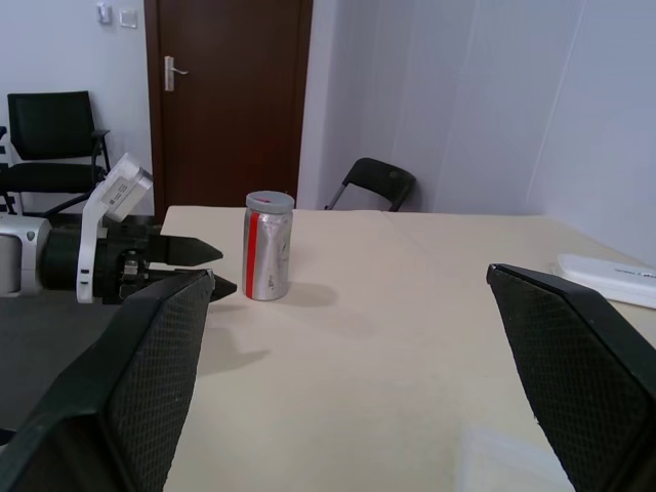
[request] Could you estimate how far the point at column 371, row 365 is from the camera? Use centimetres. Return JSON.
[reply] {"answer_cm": 36}
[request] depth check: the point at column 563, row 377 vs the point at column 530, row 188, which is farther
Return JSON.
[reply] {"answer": "point at column 530, row 188"}
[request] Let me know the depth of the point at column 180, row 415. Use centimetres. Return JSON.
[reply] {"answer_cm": 8}
